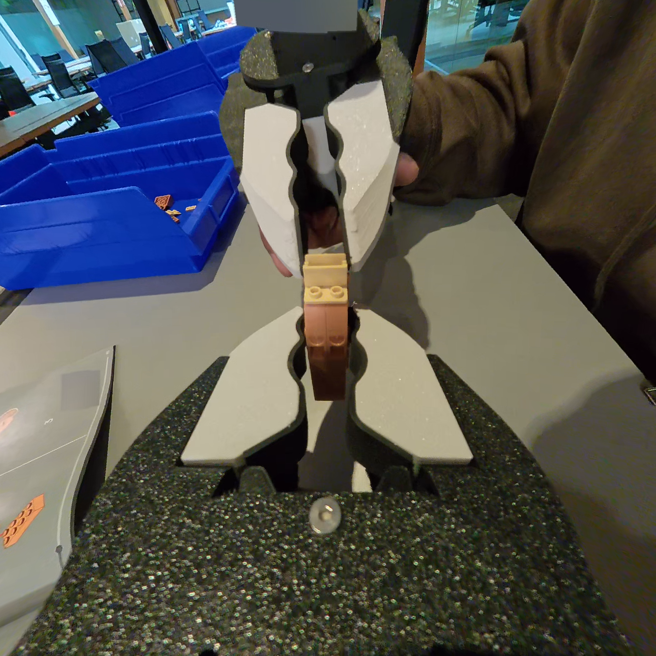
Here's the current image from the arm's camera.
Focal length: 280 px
Question: Depth to the grey table near [497, 284], please. Tell me briefly.
Answer: Estimated at 236 millimeters.

Question: Could you estimate how far pixel [427, 239] is from the camera? Tell me briefly.
Answer: Close to 289 millimeters.

Question: Could you check which is nearer to the camera, pixel [344, 310] or pixel [549, 411]? Answer in a sentence.
Answer: Pixel [344, 310] is nearer.

